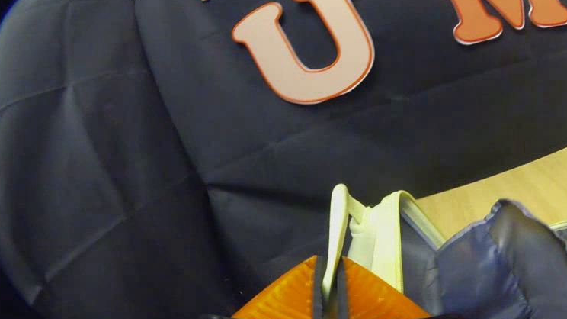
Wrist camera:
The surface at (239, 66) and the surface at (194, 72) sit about 0.156 m from each other.
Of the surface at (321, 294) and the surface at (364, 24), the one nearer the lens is the surface at (321, 294).
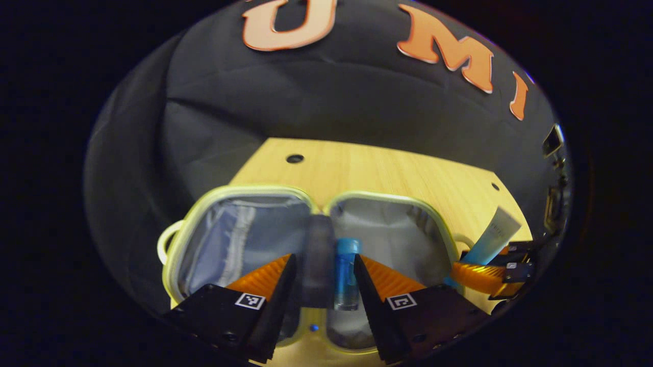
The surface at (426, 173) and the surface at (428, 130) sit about 0.176 m from each other.
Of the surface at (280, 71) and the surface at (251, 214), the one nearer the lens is the surface at (251, 214).
